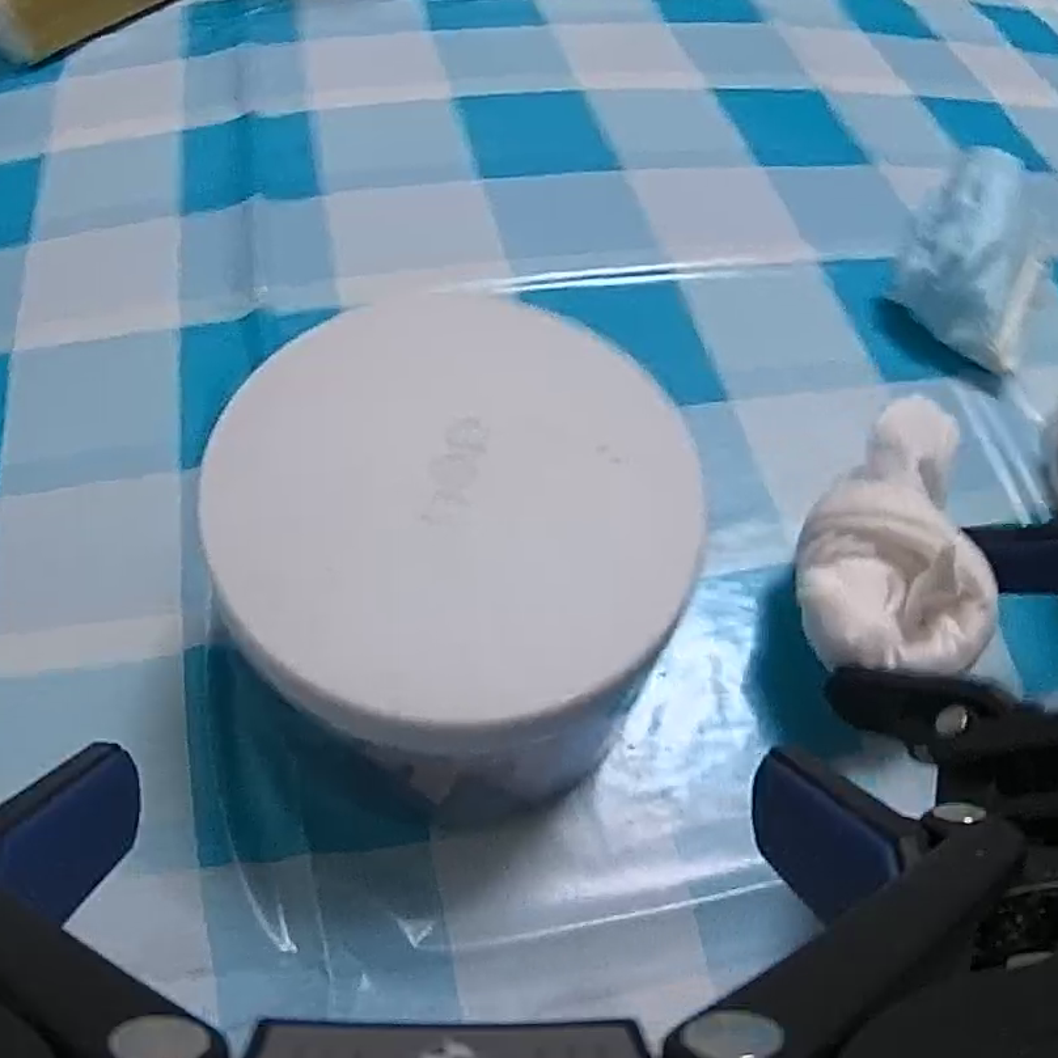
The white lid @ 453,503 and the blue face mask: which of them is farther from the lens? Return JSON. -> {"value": "blue face mask"}
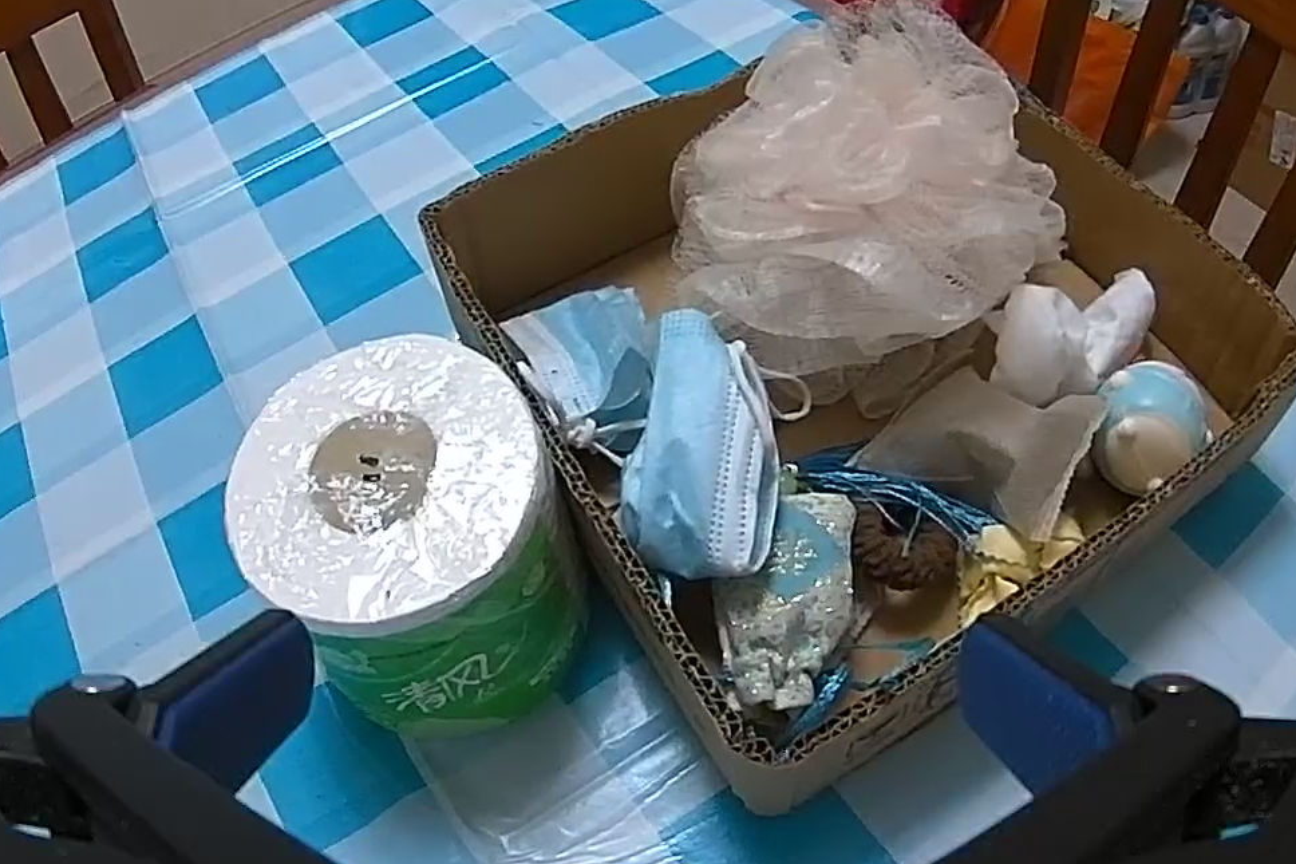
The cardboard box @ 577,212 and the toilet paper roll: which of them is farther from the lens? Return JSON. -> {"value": "cardboard box"}
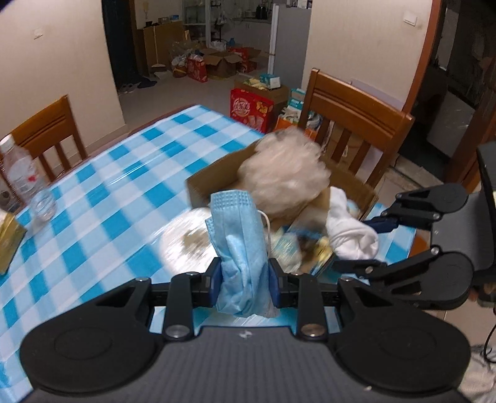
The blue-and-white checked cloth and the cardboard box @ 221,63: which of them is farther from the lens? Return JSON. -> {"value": "cardboard box"}
